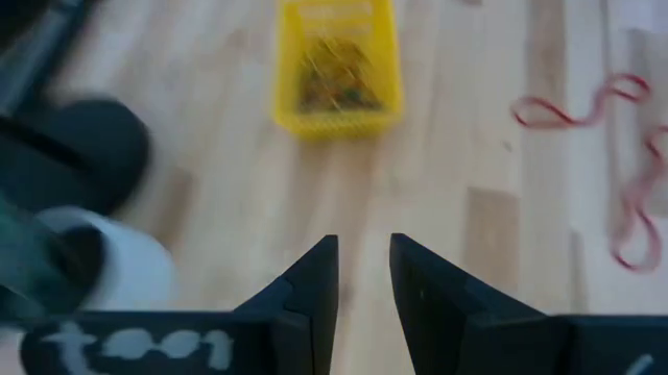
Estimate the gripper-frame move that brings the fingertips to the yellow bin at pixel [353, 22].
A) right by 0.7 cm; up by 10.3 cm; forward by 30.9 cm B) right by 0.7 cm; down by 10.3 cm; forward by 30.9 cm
A

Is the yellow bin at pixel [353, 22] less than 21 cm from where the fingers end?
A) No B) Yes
A

